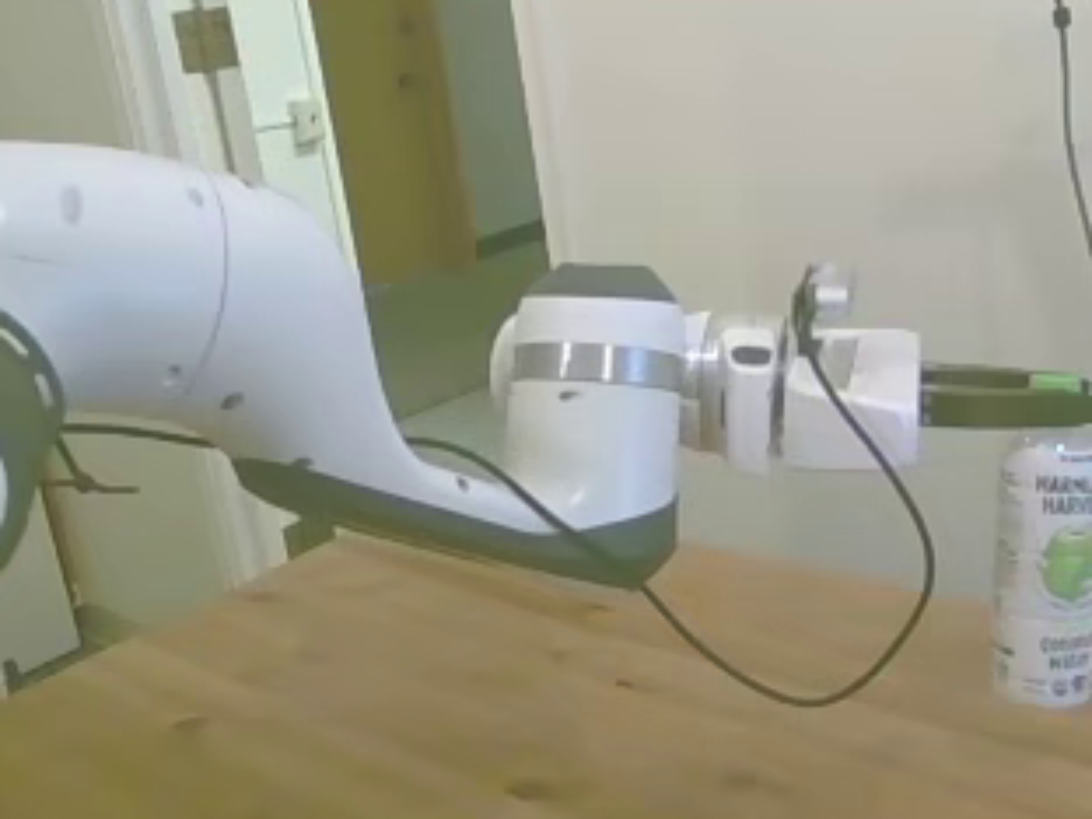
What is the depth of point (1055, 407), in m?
0.782
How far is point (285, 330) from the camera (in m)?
0.594
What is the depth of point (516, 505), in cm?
69.0
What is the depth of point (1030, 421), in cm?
78.4
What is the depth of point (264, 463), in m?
0.613
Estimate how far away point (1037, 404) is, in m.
0.782
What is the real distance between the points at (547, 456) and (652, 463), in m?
0.055
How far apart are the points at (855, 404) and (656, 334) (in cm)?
11.1
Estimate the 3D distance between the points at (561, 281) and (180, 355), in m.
0.225
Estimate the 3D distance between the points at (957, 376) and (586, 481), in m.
0.249
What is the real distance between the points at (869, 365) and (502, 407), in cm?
22.2
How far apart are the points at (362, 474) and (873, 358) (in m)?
0.334
